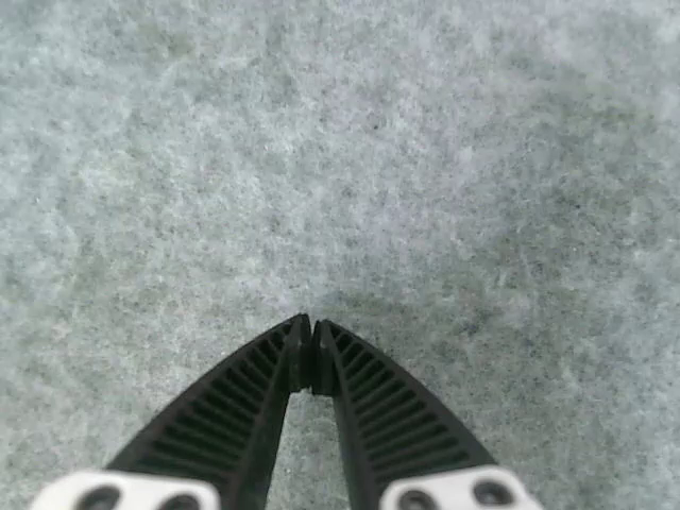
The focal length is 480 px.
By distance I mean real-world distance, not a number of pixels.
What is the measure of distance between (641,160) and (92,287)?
16.7 cm

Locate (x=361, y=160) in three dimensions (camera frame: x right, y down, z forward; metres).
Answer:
(0.008, -0.026, 0.143)

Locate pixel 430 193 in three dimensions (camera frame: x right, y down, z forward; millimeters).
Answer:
(29, -16, 144)

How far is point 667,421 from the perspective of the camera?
5.64 inches

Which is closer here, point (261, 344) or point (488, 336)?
point (261, 344)

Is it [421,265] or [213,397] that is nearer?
[213,397]

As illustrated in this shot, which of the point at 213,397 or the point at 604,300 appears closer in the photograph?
the point at 213,397

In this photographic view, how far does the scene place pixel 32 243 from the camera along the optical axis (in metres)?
0.135

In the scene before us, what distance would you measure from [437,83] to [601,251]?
0.071m

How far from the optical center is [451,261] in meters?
0.142

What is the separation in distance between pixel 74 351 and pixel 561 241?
143 mm

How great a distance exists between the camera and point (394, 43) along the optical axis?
14.8 centimetres

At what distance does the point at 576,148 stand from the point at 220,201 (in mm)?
109

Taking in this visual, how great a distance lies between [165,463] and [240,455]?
0.012m

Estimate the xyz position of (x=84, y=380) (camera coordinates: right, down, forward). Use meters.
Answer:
(-0.068, 0.036, 0.132)

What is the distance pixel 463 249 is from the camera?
0.143 meters

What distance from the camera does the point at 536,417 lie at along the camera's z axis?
0.460 feet

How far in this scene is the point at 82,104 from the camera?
13.9cm

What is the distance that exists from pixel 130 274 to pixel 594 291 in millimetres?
135

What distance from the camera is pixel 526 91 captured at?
0.149 metres

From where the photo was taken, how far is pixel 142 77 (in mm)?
141
